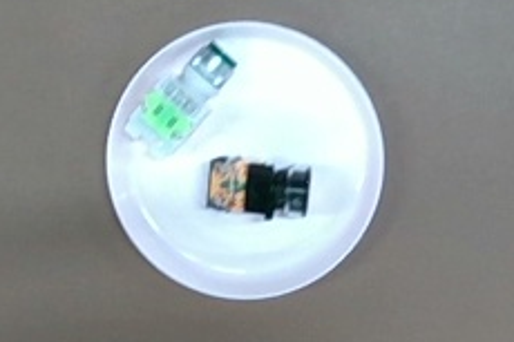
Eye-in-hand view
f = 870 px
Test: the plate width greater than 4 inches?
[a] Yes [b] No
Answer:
a
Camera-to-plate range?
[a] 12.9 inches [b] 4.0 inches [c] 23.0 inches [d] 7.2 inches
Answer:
c
